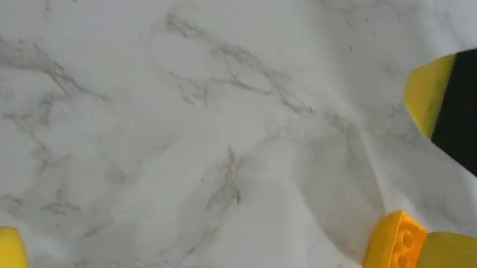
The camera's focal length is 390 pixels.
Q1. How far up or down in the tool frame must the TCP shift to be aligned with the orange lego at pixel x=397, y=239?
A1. 5.2 inches down

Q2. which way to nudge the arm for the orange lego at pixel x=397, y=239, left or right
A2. right

